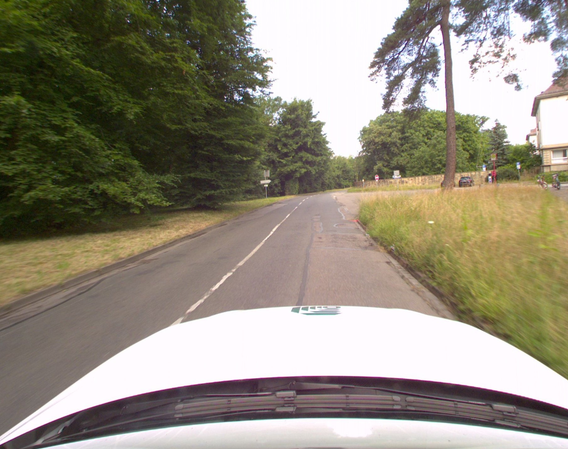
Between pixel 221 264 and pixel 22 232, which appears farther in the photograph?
pixel 22 232

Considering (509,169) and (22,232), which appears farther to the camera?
(509,169)

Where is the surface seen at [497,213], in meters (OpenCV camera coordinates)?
(4.41, -0.21, 5.86)

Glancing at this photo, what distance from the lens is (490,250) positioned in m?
4.08

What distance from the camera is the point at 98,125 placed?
14.0 meters

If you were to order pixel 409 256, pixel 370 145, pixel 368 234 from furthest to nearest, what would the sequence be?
pixel 370 145, pixel 368 234, pixel 409 256

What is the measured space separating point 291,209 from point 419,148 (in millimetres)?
54504

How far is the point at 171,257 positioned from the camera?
834 cm

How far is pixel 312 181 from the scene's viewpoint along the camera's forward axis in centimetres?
7477

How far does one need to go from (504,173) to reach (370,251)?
4973cm

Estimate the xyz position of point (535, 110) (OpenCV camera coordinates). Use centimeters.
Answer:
(4545, -2001, 4893)

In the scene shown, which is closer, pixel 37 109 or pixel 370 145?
pixel 37 109

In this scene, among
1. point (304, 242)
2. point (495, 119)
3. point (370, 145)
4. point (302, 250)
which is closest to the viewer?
point (302, 250)

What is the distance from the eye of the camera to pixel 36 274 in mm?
6649

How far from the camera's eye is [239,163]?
76.0ft

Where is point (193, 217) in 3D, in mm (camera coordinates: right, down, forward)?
(-4626, -432, 16416)

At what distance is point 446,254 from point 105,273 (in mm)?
7150

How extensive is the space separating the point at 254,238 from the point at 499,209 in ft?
21.9

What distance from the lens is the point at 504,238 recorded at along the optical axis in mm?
4023

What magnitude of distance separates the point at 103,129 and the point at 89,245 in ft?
17.6

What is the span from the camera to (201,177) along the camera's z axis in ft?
63.9

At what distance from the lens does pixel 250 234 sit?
35.7 ft

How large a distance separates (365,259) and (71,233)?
39.5 ft
